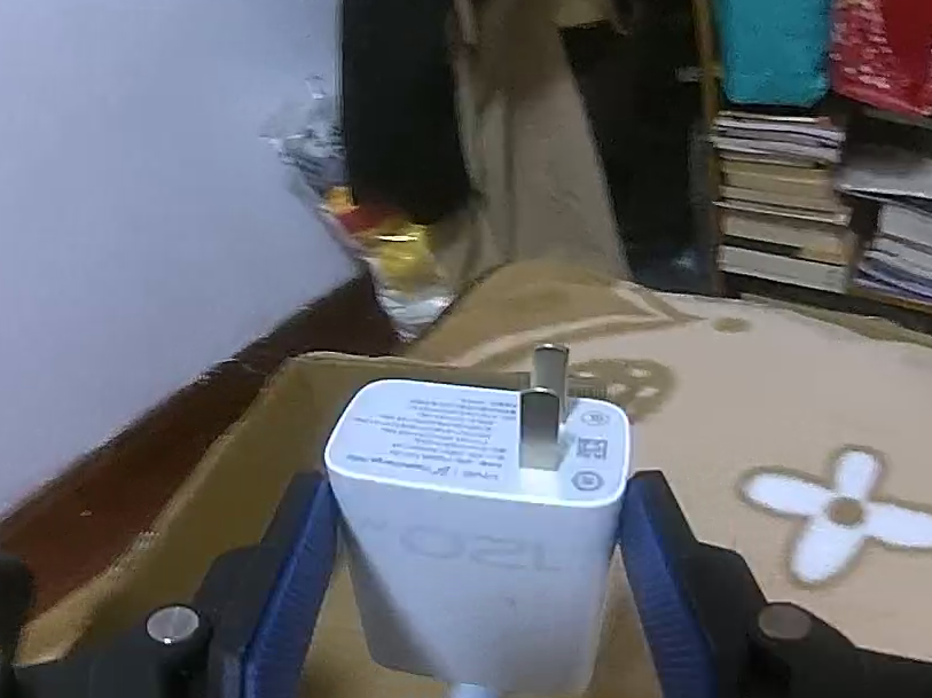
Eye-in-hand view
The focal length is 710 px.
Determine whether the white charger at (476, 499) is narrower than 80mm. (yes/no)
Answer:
Yes.
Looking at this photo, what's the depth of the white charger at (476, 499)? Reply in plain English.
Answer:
Close to 109mm.
